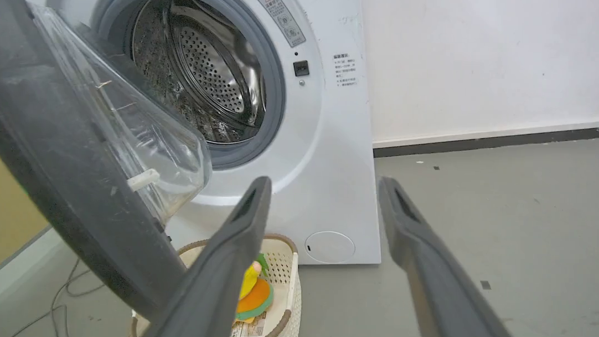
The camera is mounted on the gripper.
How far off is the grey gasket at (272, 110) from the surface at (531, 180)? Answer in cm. 81.4
